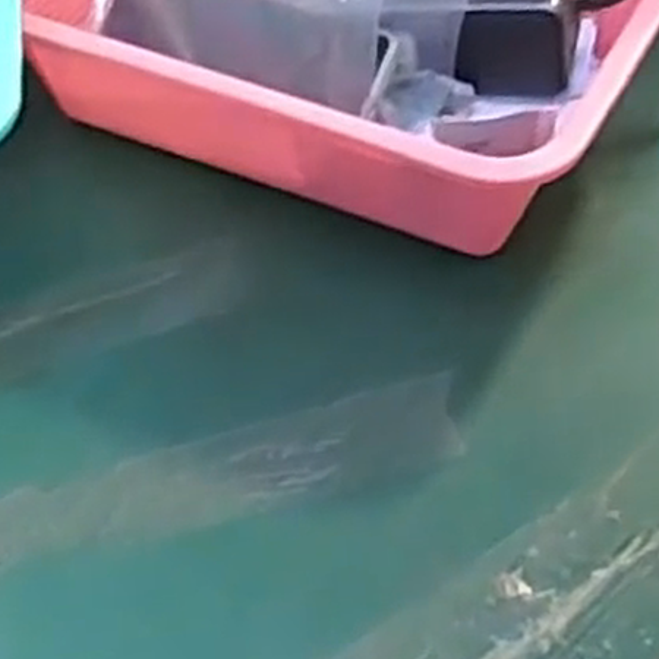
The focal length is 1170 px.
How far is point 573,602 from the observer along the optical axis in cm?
42.7

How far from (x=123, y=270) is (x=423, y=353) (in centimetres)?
14.8

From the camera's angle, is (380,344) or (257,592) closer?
(257,592)

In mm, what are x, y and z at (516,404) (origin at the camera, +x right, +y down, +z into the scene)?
(78, 32, 486)

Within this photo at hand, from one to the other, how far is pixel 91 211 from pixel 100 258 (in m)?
0.032

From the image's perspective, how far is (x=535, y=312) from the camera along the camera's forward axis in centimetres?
52.0

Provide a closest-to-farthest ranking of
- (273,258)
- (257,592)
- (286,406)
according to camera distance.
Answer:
(257,592), (286,406), (273,258)

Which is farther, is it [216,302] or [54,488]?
[216,302]

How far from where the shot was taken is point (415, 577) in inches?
17.16

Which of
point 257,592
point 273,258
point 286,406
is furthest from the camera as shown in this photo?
point 273,258

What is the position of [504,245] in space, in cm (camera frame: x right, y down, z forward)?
(8.1, -3.8, 54.2)

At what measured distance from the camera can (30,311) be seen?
53.2 centimetres

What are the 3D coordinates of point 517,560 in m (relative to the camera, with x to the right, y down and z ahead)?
(0.072, 0.088, 0.439)

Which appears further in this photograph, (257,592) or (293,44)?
(293,44)

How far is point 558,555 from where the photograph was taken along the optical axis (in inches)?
17.30

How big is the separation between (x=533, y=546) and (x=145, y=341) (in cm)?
19.3

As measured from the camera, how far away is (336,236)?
21.85 inches

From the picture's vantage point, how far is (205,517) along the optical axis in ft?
1.495

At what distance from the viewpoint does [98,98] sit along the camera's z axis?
1.892 feet

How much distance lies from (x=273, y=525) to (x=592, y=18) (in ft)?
1.046

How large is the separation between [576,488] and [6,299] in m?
0.268

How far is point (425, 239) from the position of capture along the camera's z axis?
21.32 inches

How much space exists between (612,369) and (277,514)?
16.0 cm
